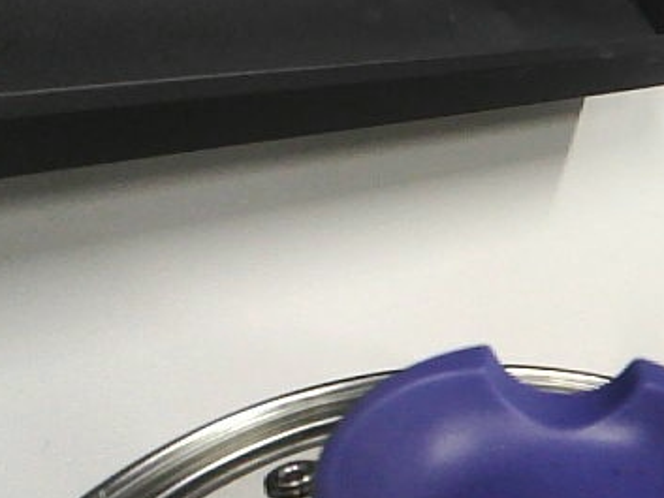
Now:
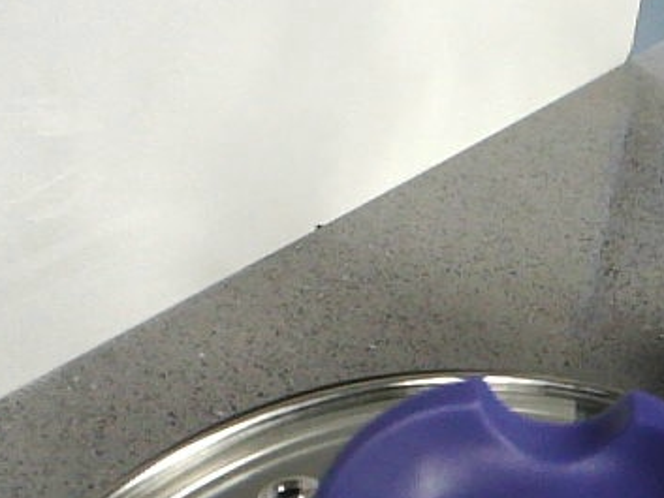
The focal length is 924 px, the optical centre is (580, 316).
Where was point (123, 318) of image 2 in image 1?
out of view
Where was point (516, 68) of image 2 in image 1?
out of view
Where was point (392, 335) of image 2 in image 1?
out of view
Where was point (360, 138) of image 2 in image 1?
hidden
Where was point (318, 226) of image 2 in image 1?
out of view
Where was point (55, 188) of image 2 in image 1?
out of view
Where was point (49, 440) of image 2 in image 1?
out of view
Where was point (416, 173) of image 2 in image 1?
out of view
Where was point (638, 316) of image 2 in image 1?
out of view
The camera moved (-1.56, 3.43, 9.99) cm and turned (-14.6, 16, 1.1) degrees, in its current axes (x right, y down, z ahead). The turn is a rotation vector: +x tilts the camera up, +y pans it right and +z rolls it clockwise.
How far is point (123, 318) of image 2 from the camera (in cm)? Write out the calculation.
In image 1: out of view, so can't triangulate
Depth ≈ 40.2 cm
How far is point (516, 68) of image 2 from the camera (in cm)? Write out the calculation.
In image 1: out of view, so can't triangulate
Depth ≈ 61.0 cm
